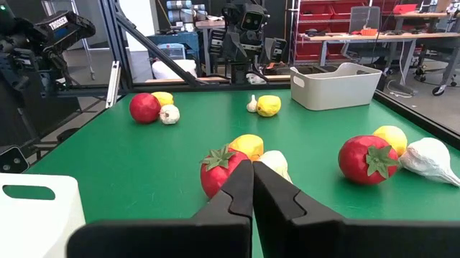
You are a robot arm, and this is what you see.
On the screen, to get to the garlic bulb at pixel [169, 115], which vertical direction does the red fruit at pixel [368, 156] need to take? Format: JSON
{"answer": "up"}
From the gripper, is the red fruit at pixel [368, 156] toward the left or right edge of the image? Format: JSON
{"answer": "right"}
hey, in this photo is the lemon at pixel [269, 102] on the left or right side of the red fruit at pixel [368, 156]? Format: JSON
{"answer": "left"}
Which horizontal direction does the red fruit at pixel [368, 156] take toward the garlic bulb at pixel [169, 115] in this image, right or left? Format: JSON
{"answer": "left"}
The lemon at pixel [269, 102] stays where it is. Does the red fruit at pixel [368, 156] need to move up or down in the image to get there? Format: JSON
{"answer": "up"}
In camera depth, does carrying the lemon at pixel [269, 102] to the red fruit at pixel [368, 156] take it farther from the lens or closer to the lens? Format: JSON
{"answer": "closer"}
